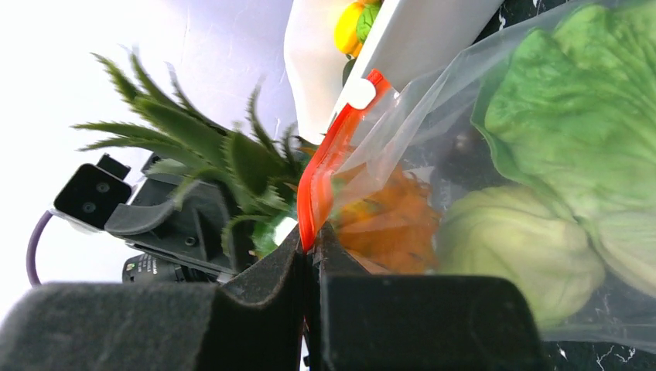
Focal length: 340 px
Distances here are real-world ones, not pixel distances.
Q: Tell me the distance between the spot at pixel (76, 219) and the spot at pixel (149, 185). Answer in a sentence.
A: Measured in 3D, the distance from the spot at pixel (76, 219) to the spot at pixel (149, 185) is 5.4 cm.
Q: How do the spot at pixel (81, 183) and the spot at pixel (357, 15) compare, which is closer to the camera? Answer in a sentence.
A: Looking at the spot at pixel (81, 183) and the spot at pixel (357, 15), the camera sits closer to the spot at pixel (81, 183).
Q: Which of the spot at pixel (312, 49) and the spot at pixel (76, 219) is at the greater distance from the camera? Answer in a sentence.
A: Between the spot at pixel (312, 49) and the spot at pixel (76, 219), the greater distance from the camera belongs to the spot at pixel (312, 49).
Q: What depth would a depth sensor at the camera report for the spot at pixel (135, 246)? Answer in a sentence.
A: From where the picture was taken, the spot at pixel (135, 246) is about 24.7 cm away.
Q: Compare the spot at pixel (149, 185) with the spot at pixel (52, 107): which one is closer to the camera? Answer in a sentence.
A: Between the spot at pixel (52, 107) and the spot at pixel (149, 185), the nearer to the camera turns out to be the spot at pixel (149, 185).
Q: How far is it from the spot at pixel (357, 15) over to the spot at pixel (312, 49)? Answer in a sentence.
A: The spot at pixel (357, 15) and the spot at pixel (312, 49) are 11.1 cm apart.
